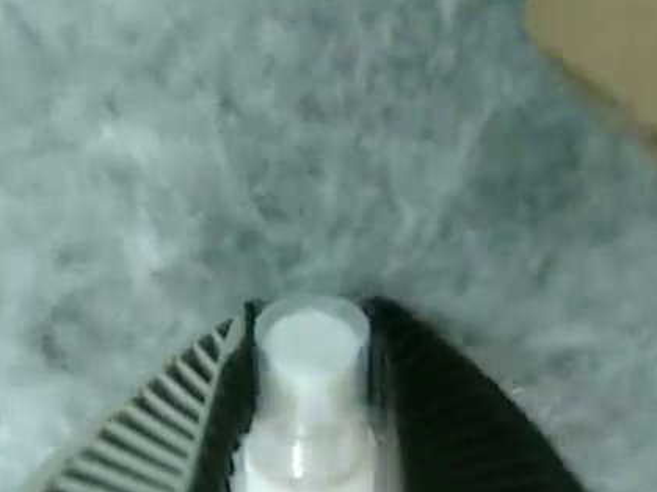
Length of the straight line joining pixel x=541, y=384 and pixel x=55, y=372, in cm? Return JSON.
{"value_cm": 9.9}
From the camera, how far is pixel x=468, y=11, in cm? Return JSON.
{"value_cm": 11.5}
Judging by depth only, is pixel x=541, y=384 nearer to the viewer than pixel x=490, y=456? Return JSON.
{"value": false}
